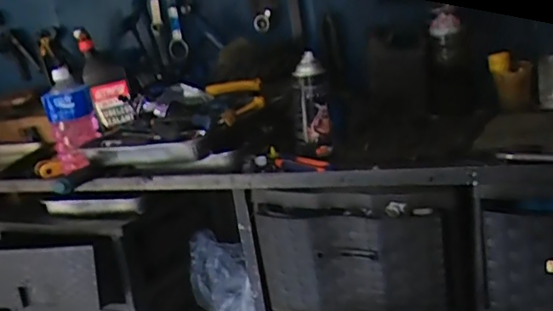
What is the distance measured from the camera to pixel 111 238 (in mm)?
1050

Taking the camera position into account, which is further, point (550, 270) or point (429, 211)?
point (429, 211)

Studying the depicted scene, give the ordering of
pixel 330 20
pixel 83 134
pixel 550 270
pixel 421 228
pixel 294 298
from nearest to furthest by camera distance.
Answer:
pixel 550 270 → pixel 421 228 → pixel 294 298 → pixel 83 134 → pixel 330 20

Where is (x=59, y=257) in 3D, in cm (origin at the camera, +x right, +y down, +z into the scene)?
(-42.4, 20.1, 104.9)

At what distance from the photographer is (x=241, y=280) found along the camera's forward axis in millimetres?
1256

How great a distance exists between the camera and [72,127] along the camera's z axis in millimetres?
1014

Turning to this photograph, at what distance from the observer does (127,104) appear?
1151 mm

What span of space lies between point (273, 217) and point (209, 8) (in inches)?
21.36

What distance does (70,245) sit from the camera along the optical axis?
3.402 feet

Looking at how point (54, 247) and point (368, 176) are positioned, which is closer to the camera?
point (368, 176)

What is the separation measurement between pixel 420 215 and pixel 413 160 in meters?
0.109

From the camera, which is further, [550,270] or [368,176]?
[368,176]

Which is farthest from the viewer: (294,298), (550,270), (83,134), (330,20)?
(330,20)

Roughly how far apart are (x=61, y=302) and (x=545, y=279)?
894 mm

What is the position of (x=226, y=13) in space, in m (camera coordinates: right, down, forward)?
(-0.111, -0.317, 1.193)

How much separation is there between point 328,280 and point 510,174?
0.328 meters

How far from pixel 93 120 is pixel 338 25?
1.824 feet

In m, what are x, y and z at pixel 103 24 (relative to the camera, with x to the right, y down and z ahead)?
(-0.460, -0.349, 1.424)

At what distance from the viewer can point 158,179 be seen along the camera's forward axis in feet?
3.055

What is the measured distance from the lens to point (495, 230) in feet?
2.450

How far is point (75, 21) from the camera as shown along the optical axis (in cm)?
145.8

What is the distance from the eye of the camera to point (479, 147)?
0.877 metres

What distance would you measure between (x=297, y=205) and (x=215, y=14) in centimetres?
52.8
